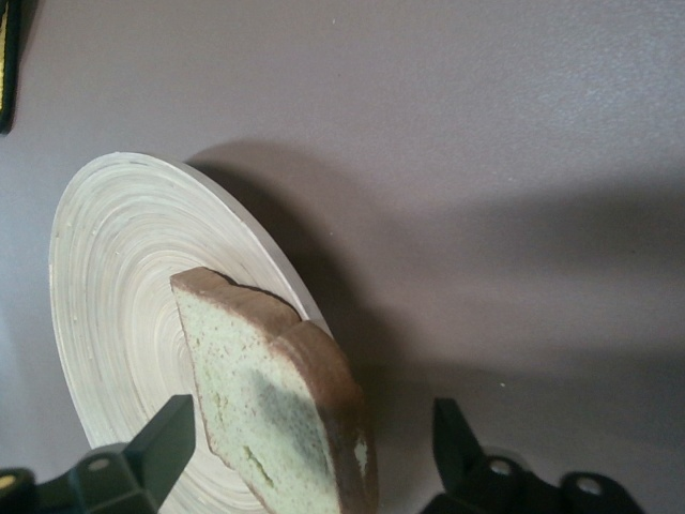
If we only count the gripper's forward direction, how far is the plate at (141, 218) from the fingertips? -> 0.102 m
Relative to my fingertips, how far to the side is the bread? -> left by 0.014 m
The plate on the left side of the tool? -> yes
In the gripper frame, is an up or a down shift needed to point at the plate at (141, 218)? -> up
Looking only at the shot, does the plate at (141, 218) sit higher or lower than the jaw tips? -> higher
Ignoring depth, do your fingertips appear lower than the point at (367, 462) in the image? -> no
